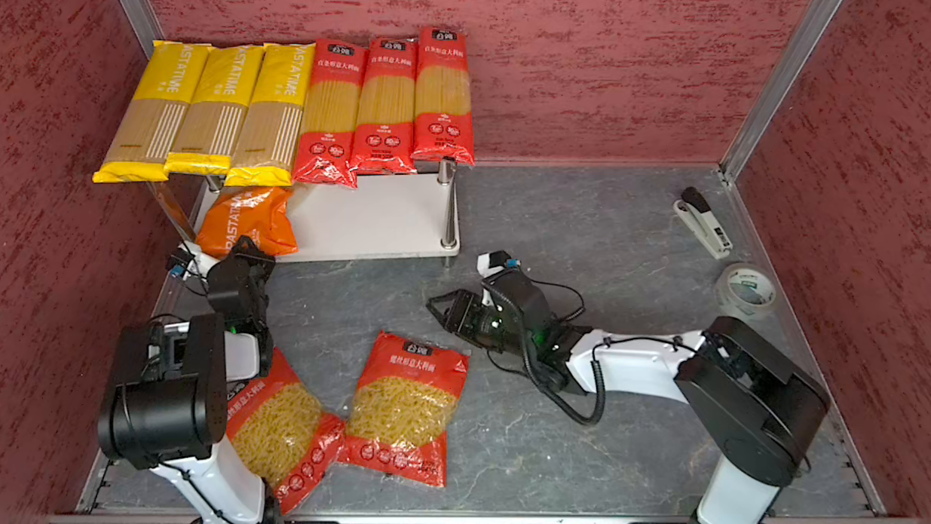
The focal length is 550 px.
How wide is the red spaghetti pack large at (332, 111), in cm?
8.6
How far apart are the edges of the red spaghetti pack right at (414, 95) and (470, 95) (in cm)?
8.4
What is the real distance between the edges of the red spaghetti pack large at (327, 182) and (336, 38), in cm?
27.3
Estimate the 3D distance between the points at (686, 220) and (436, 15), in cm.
65.1
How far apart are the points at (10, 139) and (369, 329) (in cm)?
58.8
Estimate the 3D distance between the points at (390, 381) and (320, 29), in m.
0.63
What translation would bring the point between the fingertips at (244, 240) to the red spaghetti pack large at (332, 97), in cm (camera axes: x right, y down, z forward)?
18.4, -21.6, -14.6
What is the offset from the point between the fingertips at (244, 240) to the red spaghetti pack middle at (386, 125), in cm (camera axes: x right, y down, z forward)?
26.7, -16.9, -18.8
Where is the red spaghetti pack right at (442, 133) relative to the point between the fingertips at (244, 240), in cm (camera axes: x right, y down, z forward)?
34.5, -15.8, -19.1
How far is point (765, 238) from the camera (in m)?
1.16
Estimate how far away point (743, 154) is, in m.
1.23
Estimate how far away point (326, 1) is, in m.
0.96
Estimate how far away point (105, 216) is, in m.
0.90
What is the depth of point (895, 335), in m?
0.82
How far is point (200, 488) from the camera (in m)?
0.55
